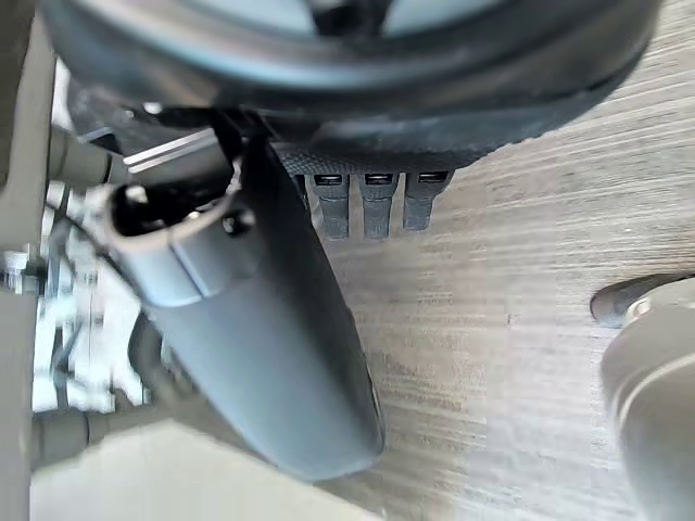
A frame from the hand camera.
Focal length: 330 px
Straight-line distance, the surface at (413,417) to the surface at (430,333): 18 centimeters.
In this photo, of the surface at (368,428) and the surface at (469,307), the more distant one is the surface at (469,307).
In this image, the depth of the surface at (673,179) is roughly 48 centimeters.
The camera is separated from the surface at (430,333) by 69 centimeters.
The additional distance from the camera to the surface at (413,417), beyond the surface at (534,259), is 12 centimeters.
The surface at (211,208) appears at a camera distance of 5 centimeters.
